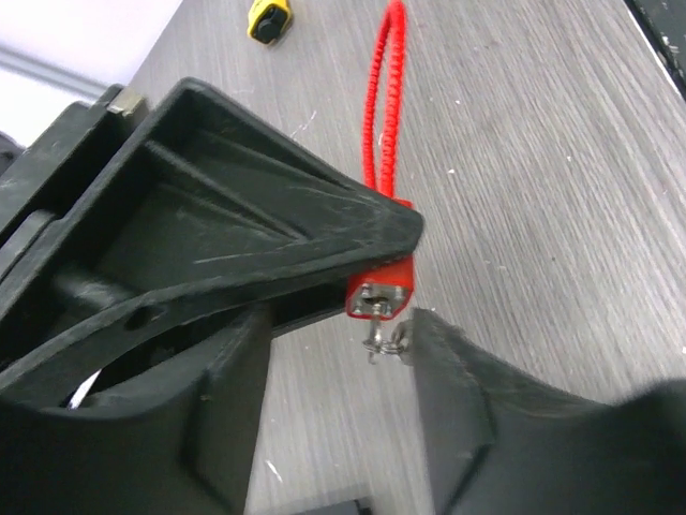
- Quick sanity check: the point at (175,192) more than 7 cm out from the camera?
A. Yes B. No
- A. Yes
- I'd like to know the distance between the point at (31,245) and the point at (12,219). In centimetres, please.
- 1.0 cm
- ok so the point at (675,93) and the point at (12,219), which one is further away from the camera in this shot
A. the point at (12,219) B. the point at (675,93)
- B. the point at (675,93)
- how far away is the point at (602,196) from the camera in this shot
A. 24.6 cm B. 41.8 cm
- A. 24.6 cm
- Estimate how far from the lens the point at (345,341) is.
A. 59.9 cm B. 36.6 cm
- B. 36.6 cm
